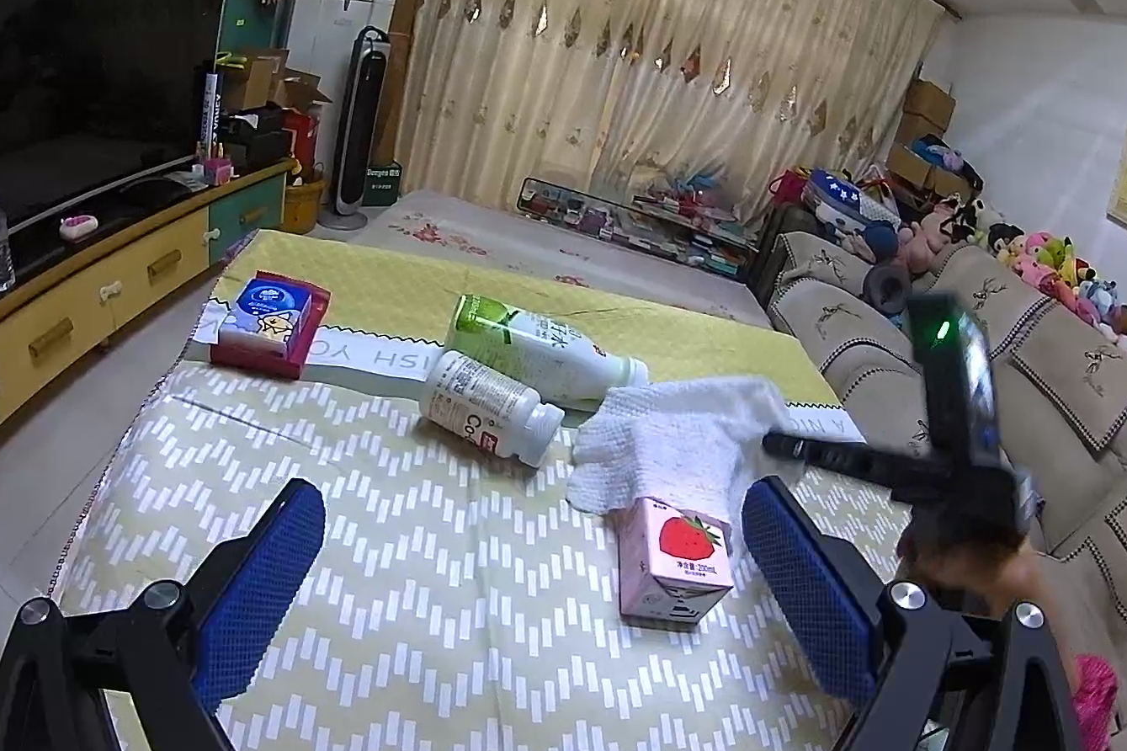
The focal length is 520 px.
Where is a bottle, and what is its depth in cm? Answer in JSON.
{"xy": [478, 402], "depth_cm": 30.5}
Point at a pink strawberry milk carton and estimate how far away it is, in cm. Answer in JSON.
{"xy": [674, 559], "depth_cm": 23.5}
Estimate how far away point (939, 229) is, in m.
1.86
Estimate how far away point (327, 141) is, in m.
2.24
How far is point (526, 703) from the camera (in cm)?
19.1
